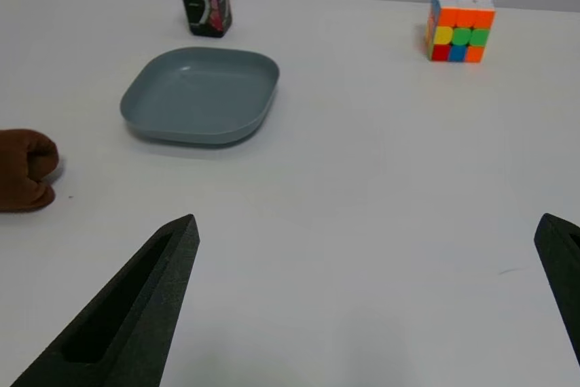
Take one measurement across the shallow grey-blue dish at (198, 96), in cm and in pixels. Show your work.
True size ~ 13.2 cm
Edges: (127, 89), (271, 101)
Apparent size = sqrt((271 - 127)**2 + (101 - 89)**2) = 144 px
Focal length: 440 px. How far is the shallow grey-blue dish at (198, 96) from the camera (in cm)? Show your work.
Depth = focal length * true size / apparent size = 440 * 13.2 / 144 = 40.3 cm
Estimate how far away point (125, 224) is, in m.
0.34
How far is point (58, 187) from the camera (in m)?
0.36
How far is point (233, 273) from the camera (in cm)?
30.9
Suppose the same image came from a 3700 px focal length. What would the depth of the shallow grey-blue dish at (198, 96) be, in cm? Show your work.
Depth = focal length * true size / apparent size = 3700 * 13.2 / 144 = 339.2 cm
